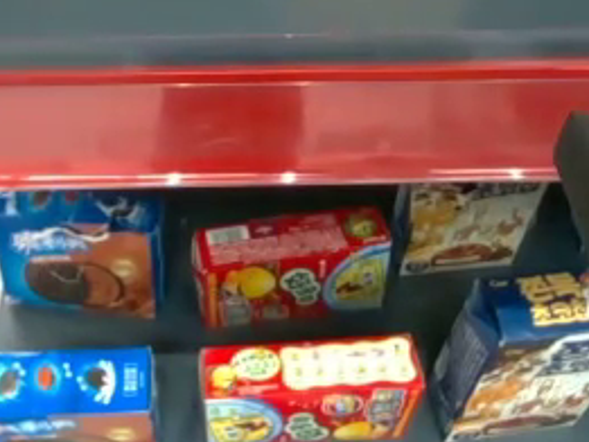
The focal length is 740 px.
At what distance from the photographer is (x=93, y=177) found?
0.25 meters

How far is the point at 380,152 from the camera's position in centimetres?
26.1

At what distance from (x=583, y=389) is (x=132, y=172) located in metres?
0.43

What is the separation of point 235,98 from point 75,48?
5.8 cm

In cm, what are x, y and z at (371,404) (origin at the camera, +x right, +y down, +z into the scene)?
(5.4, 13.2, 55.2)

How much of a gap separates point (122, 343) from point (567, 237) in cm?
40.9

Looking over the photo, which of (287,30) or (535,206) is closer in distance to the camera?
(287,30)

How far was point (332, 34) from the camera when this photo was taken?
10.17 inches

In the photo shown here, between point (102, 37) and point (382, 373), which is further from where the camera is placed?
point (382, 373)

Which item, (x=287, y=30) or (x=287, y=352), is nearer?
(x=287, y=30)

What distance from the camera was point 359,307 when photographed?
663 millimetres

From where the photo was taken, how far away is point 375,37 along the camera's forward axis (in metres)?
0.26

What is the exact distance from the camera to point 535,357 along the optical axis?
514mm

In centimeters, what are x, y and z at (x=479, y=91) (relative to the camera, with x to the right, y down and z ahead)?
(6.1, -4.4, 25.4)

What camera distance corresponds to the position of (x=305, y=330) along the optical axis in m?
0.66

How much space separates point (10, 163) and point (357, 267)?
1.331 ft

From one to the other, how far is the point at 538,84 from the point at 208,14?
0.12 m

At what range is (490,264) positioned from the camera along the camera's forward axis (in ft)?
2.31

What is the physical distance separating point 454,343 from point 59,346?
12.72 inches

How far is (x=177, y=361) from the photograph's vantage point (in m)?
0.61

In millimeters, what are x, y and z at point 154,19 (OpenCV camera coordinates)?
(-50, -72, 255)
